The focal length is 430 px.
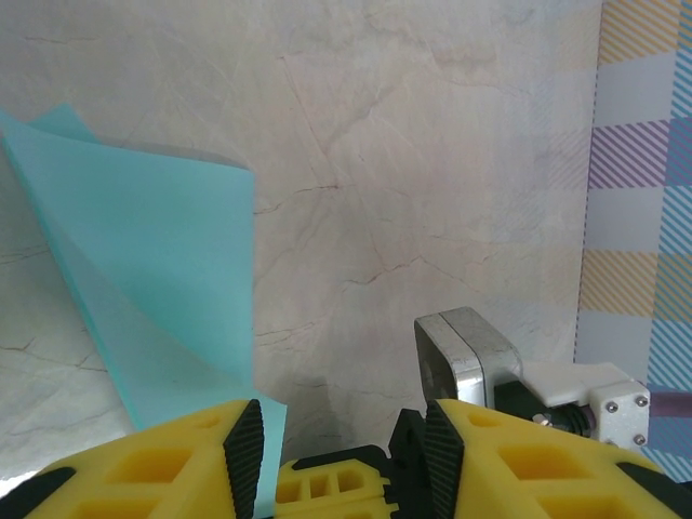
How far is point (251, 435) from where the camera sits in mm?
85

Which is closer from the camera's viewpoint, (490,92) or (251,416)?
(251,416)

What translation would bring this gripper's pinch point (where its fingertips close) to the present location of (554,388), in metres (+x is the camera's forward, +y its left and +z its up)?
(0.031, -0.062, -0.002)

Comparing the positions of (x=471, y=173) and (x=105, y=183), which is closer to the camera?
(x=105, y=183)

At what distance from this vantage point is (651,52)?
0.544 metres

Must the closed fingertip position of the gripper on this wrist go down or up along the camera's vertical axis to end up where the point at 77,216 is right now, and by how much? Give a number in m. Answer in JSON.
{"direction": "up", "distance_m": 0.048}

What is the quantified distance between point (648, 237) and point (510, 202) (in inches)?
12.98

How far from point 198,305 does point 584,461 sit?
4.78 inches

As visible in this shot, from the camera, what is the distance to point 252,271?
16.4 cm

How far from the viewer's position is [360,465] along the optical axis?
16.7cm

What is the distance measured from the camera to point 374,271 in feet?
0.728

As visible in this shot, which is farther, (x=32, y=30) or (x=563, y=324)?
(x=563, y=324)

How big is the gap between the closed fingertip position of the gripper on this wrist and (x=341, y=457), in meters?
0.091

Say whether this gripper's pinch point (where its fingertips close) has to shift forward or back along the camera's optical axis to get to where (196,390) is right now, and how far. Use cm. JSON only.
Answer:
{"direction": "forward", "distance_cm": 5.7}

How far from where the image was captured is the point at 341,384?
8.22 inches

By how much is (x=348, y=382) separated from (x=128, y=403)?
0.109 meters

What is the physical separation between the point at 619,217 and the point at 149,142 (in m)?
0.624

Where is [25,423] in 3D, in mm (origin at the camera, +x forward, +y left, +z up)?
(112, 84, -43)

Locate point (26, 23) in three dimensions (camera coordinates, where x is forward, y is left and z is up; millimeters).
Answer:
(106, 79, 60)

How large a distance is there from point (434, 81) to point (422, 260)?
106 millimetres

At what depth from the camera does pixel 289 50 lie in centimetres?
16.8

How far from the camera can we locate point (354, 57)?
0.197 m

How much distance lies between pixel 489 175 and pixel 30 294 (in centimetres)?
29.3

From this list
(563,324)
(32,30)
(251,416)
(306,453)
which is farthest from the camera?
(563,324)

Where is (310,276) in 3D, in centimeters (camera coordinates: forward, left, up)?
(18.8, 1.3, -0.7)

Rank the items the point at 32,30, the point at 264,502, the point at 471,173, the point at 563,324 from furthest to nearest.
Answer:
the point at 563,324 → the point at 471,173 → the point at 264,502 → the point at 32,30

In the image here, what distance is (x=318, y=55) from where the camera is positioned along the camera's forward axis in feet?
0.592
